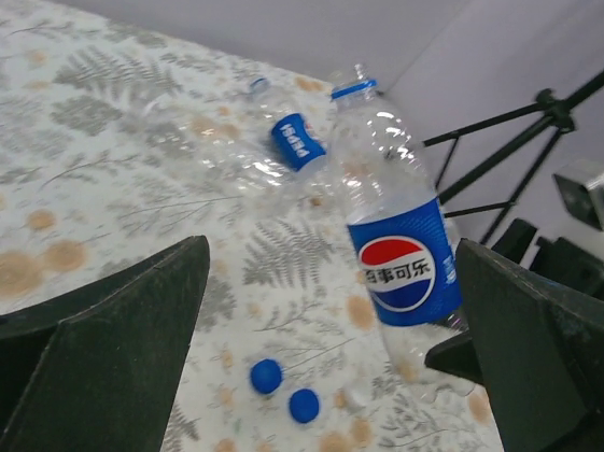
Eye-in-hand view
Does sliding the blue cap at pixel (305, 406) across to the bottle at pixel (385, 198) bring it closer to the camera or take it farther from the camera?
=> closer
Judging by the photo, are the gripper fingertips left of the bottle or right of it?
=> left
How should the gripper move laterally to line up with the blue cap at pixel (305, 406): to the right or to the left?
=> left
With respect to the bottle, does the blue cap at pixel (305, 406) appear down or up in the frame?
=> down
